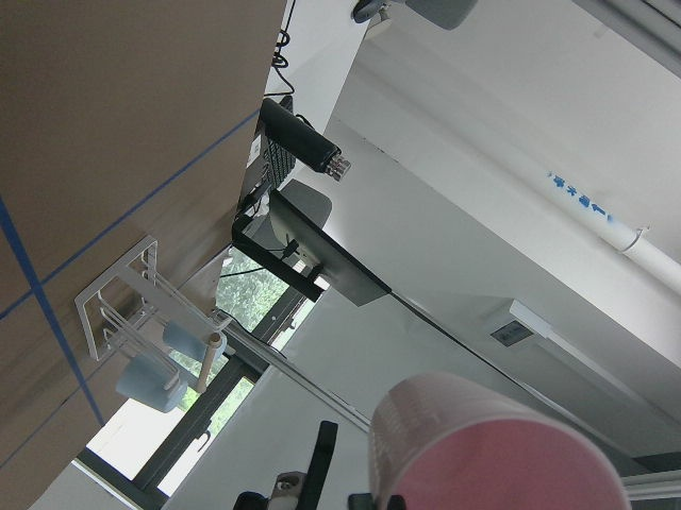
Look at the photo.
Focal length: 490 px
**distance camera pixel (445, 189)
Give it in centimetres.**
235.6 centimetres.

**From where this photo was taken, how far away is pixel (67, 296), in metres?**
0.600 metres.

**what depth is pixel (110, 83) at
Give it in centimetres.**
41.8 centimetres.

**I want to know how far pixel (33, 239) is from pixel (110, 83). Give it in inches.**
6.6 inches.

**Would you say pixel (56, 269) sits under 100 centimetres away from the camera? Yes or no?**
Yes.

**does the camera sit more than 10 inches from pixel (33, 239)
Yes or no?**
Yes.

